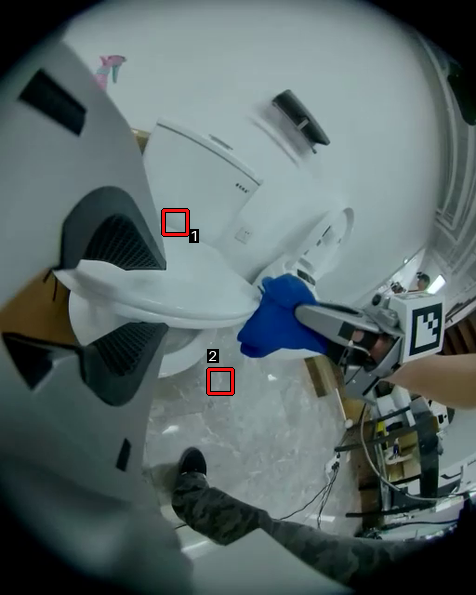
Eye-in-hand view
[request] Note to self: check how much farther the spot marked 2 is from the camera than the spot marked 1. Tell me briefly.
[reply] 24.6 cm, approximately.
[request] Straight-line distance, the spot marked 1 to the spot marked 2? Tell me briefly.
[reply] ~74.2 cm
